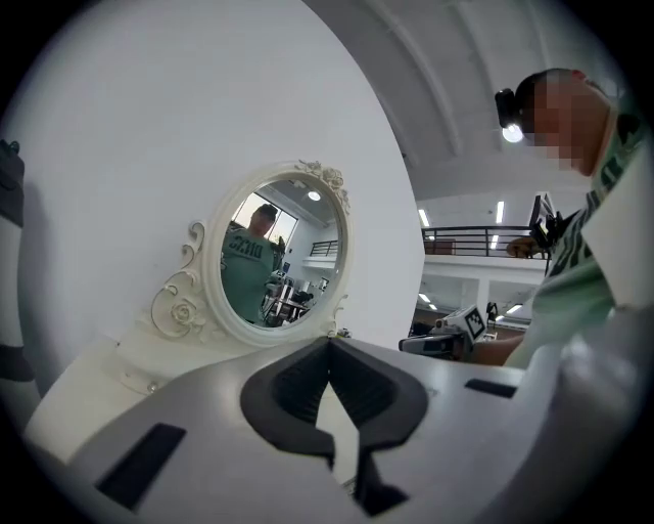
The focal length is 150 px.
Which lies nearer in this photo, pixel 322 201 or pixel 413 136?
pixel 322 201

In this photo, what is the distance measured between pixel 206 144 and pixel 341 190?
1.681ft

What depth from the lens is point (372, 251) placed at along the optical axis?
83.1 centimetres

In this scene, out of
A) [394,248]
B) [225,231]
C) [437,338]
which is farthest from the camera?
[394,248]

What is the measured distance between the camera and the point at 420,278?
5.734 ft

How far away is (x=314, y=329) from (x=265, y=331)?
0.632 feet

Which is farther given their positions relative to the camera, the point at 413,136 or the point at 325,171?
the point at 413,136

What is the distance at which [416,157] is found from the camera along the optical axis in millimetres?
3810

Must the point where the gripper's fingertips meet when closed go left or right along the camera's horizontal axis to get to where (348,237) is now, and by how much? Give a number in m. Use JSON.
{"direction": "right", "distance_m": 0.090}

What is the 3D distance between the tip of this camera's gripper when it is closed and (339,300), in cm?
56.0

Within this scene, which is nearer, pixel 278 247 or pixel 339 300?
pixel 278 247

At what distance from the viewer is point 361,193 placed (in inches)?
29.17

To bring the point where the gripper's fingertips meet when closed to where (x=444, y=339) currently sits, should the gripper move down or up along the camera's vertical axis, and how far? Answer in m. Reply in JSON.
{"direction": "down", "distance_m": 0.096}

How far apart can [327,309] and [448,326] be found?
44.1 centimetres

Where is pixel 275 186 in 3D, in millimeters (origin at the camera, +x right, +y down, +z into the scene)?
(-174, -258, 478)

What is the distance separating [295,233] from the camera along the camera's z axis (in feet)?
1.83

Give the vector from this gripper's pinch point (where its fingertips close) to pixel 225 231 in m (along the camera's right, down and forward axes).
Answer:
(-0.285, -0.138, 0.263)

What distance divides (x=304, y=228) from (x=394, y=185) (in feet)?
3.01

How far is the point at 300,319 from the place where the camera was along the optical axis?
1.886ft

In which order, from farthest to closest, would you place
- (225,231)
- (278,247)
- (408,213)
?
1. (408,213)
2. (278,247)
3. (225,231)

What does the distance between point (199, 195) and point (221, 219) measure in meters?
0.09

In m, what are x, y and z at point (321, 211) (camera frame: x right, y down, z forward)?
(-0.022, -0.213, 0.619)

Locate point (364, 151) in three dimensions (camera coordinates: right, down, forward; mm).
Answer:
(218, -643, 770)

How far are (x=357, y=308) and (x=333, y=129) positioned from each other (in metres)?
0.89

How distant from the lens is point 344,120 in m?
0.66

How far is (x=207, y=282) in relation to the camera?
1.110ft

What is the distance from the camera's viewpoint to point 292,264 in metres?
0.56
